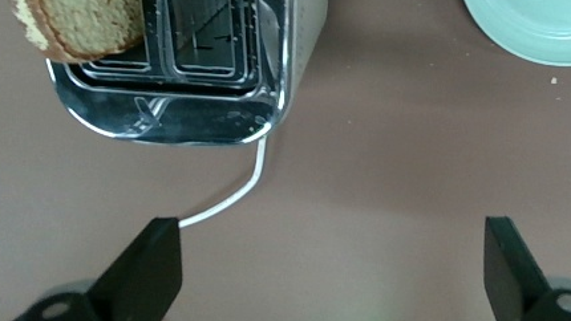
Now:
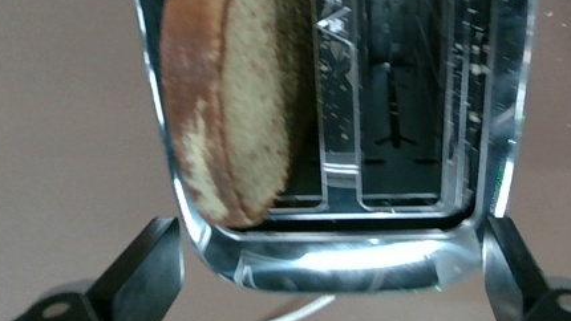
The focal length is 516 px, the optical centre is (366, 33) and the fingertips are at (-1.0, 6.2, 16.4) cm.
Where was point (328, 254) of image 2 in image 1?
[154, 107]
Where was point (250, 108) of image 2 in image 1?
out of view
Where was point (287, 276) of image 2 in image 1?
[127, 124]
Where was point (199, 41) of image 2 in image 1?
out of view
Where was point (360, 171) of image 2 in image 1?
[172, 44]
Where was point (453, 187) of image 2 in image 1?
[241, 61]
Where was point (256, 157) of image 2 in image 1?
[80, 13]
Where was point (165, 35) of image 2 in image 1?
out of view
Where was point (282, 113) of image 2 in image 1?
out of view
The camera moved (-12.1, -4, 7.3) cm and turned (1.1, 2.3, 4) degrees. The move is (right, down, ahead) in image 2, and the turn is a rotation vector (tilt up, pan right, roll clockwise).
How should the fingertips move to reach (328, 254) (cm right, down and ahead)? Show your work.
Match in image 1: (154, 107)
Lens distortion: small
Corrected for the turn = (154, 107) rotated by (-1.1, -2.3, -4) degrees = (135, 134)
Disparity in x = 135 - 328 = -193 px
Pixels from centre = 135 - 366 = -231 px
Depth = (focal length × move right - pixels from centre × move ahead) / disparity = (516 × (-12.1) - (-231) × 7.3) / (-193) = (-6243.6 - (-1686.3)) / (-193) = -4557.3 / (-193) = 23.6 cm
Right of the camera = (x - centre x) × depth / focal length = (328 - 366) × 23.6 / 516 = -1.7 cm
Down from the camera = (y - centre y) × depth / focal length = (254 - 33) × 23.6 / 516 = 10.1 cm
Offset = (right, down, depth) - fingertips = (-1.7, 10.1, 23.6) - (-1.0, 6.2, 16.4) = (-0.7, 3.9, 7.2) cm
Is that point where the fingertips would close? no
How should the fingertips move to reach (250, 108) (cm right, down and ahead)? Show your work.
Match in image 1: out of view, so can't triangulate
Depth ≈ 18.2 cm
Right of the camera = (x - centre x) × depth / focal length = (250 - 366) × 18.2 / 516 = -4.1 cm
Down from the camera = (y - centre y) × depth / focal length = (108 - 33) × 18.2 / 516 = 2.6 cm
Offset = (right, down, depth) - fingertips = (-4.1, 2.6, 18.2) - (-1.0, 6.2, 16.4) = (-3.1, -3.6, 1.8) cm
Is that point where the fingertips would close? no
